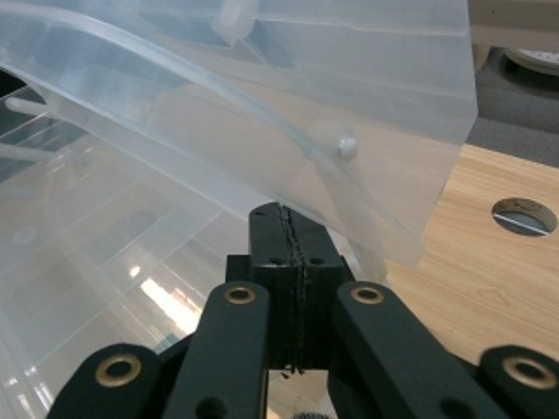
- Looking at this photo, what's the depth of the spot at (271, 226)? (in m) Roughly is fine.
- 0.10 m.
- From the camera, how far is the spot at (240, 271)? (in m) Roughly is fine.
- 0.09 m.
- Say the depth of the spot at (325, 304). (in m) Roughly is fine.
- 0.08 m.
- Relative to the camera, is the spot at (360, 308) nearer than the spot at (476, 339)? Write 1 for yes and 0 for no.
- 1
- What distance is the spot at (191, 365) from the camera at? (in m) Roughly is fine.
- 0.05 m.
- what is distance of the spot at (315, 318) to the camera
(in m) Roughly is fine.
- 0.08 m.
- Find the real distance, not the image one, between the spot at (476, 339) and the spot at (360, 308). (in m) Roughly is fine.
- 0.26 m.
